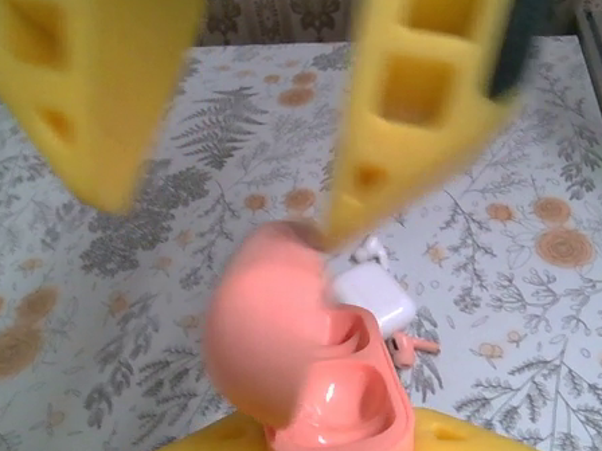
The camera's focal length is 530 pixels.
The range from the camera to the spot at <38, 285> is 42 cm.
Of the spot at <493, 416> and the spot at <172, 322>, the more distant from the viewpoint is the spot at <172, 322>.
Seen from the camera, of the spot at <265, 282> and the spot at <204, 295> the further one is the spot at <204, 295>.
The spot at <83, 326> appears at a camera distance of 38 cm.
The range from the camera to the spot at <403, 285> is 36 cm.
Measured in 3D, the distance from the spot at <403, 285> to the spot at <493, 416> is 11 cm.
The actual distance between the spot at <83, 326> and the spot at <204, 295> is close to 9 cm.
Between the spot at <265, 282> and the spot at <38, 285>, the distance is 41 cm.
